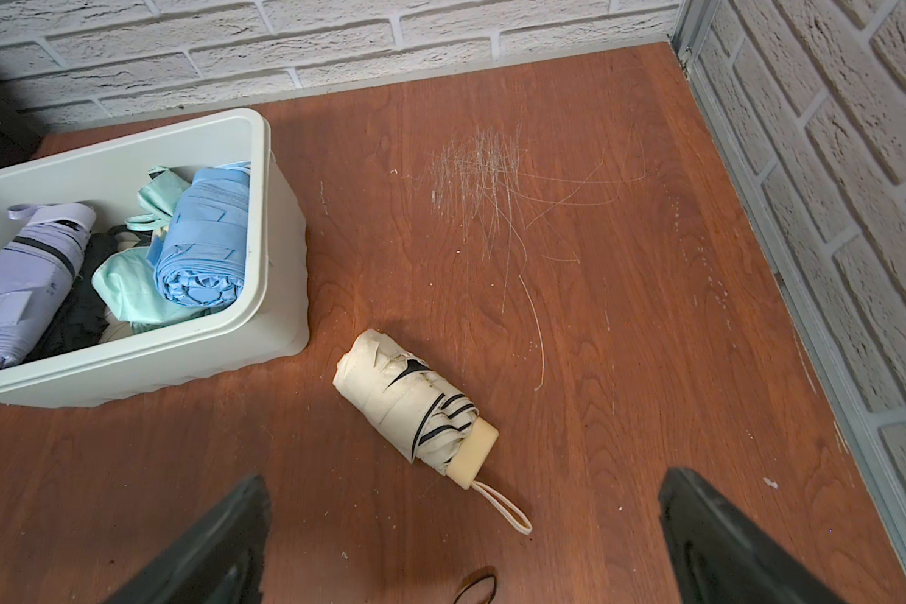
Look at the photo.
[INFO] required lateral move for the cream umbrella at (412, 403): left
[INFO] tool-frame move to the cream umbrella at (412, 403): 2.2 inches to the left, 6.7 inches down and 8.0 inches forward
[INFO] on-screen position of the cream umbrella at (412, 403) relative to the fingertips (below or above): above
